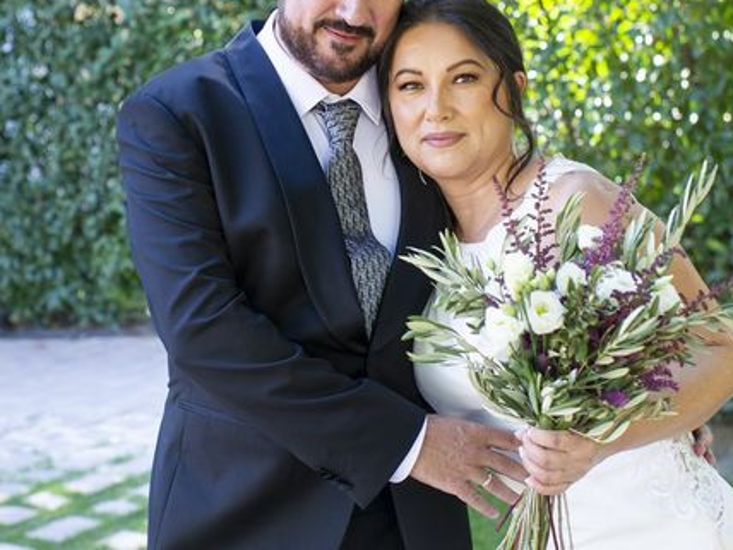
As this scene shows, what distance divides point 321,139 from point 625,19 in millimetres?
3559

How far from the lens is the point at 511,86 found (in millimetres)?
2807

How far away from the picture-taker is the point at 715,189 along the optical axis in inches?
234

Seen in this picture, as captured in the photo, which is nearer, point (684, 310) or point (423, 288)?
point (684, 310)

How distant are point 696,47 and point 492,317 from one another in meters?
3.98

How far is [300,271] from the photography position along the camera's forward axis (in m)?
2.57

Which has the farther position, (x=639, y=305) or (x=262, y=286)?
(x=262, y=286)

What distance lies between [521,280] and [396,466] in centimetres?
50

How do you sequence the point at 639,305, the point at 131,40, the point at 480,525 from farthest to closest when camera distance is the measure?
the point at 131,40
the point at 480,525
the point at 639,305

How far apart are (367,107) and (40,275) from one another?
23.2 ft

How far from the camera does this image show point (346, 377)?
8.14 ft

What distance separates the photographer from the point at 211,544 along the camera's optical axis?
2.66 metres

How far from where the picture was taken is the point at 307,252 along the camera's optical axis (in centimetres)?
255

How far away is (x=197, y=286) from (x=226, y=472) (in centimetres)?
43

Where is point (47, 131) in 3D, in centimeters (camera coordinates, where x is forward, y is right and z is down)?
(925, -232, -105)

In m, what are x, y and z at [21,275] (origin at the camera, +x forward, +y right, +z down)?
(9.49, -2.56, 0.00)

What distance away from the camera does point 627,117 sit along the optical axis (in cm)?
595

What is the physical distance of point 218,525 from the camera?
2.64m

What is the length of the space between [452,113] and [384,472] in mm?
791

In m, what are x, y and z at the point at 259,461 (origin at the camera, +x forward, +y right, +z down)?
(2.61, -0.22, 0.38)

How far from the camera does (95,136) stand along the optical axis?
9134mm

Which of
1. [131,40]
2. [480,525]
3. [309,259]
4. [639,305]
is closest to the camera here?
[639,305]

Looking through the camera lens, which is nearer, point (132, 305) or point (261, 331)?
point (261, 331)
